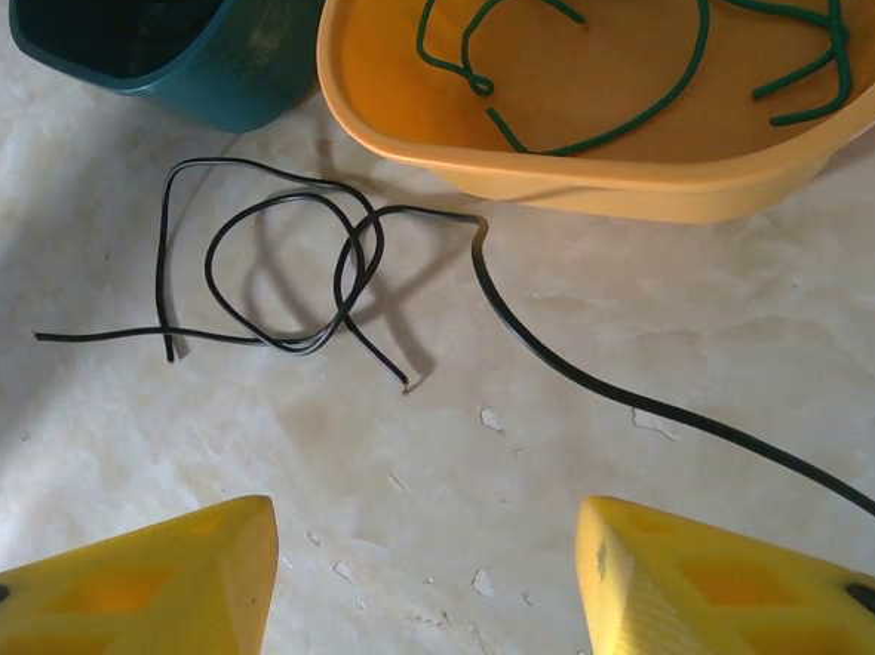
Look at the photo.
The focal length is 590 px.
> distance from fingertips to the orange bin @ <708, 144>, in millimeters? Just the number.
160
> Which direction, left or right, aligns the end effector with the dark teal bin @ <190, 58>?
left
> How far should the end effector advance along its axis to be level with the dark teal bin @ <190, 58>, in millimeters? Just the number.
163
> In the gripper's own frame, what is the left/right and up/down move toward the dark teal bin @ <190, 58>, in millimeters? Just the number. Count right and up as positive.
-86, 62
